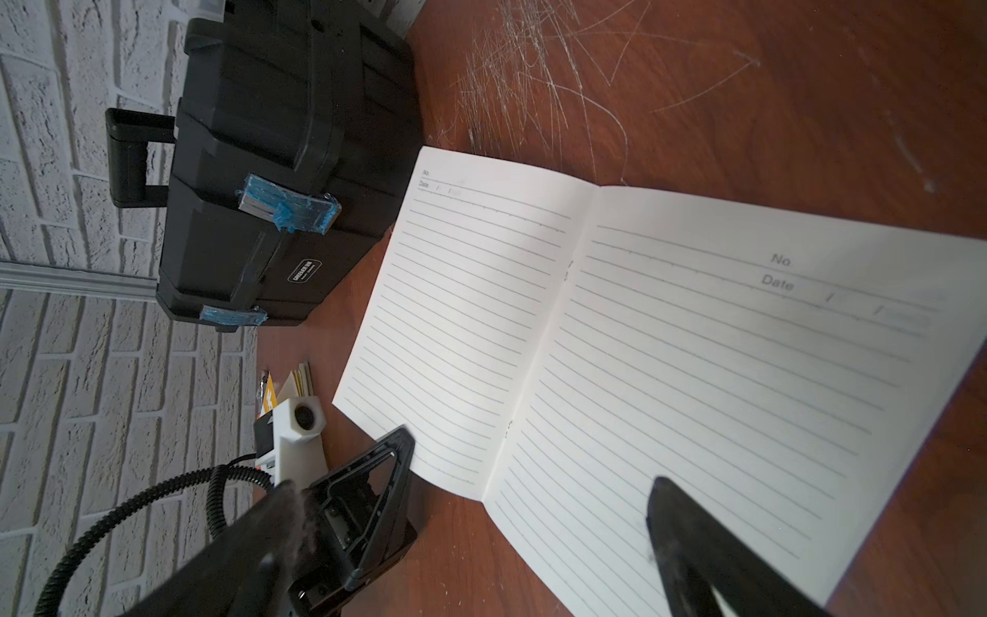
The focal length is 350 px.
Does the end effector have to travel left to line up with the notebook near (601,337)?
No.
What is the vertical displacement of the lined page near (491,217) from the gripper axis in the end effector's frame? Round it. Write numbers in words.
Up by three centimetres.
